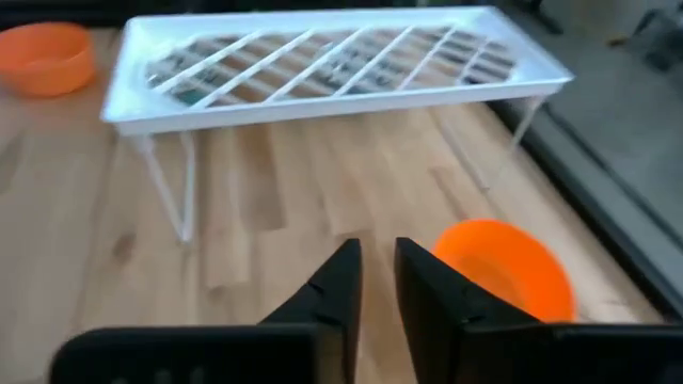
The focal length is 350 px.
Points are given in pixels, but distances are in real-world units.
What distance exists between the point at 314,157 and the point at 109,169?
0.230 meters

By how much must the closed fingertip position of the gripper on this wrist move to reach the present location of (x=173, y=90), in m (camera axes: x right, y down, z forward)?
(-0.137, -0.094, 0.139)

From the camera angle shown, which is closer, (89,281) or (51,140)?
(89,281)

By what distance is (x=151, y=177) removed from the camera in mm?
380

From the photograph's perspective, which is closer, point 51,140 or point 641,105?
point 51,140

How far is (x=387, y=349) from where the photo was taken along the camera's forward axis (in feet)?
0.934

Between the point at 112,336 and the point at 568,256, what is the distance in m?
0.414

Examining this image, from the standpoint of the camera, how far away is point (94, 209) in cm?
34.8

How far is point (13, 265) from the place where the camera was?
11.95 inches

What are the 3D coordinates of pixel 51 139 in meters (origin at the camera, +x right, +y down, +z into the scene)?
(-0.352, -0.065, 0.405)

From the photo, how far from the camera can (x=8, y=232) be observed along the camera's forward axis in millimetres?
323

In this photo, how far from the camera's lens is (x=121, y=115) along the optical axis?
0.212 meters

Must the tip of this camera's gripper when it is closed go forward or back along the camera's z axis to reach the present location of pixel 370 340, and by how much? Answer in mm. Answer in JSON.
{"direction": "forward", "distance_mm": 179}

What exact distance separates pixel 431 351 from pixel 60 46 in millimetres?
646

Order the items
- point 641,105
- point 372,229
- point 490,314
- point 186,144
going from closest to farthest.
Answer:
point 490,314 → point 372,229 → point 186,144 → point 641,105

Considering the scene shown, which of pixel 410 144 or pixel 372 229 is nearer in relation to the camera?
pixel 372 229

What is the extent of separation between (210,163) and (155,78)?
15.4cm

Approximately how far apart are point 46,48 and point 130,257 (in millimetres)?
387

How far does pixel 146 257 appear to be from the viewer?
1.045 feet

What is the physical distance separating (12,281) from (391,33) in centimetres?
40.5

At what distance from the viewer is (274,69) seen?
280 millimetres

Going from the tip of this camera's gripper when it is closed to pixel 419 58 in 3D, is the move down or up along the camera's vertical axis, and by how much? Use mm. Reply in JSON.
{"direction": "up", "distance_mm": 140}

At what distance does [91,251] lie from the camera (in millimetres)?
318

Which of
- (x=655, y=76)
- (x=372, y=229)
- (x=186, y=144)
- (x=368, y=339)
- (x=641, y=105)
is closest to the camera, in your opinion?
(x=368, y=339)

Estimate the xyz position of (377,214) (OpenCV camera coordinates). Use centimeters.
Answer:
(3.1, 2.3, 37.2)

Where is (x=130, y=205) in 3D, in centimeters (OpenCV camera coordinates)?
(-22.5, 1.2, 35.4)

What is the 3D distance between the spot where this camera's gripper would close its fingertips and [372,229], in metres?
0.251
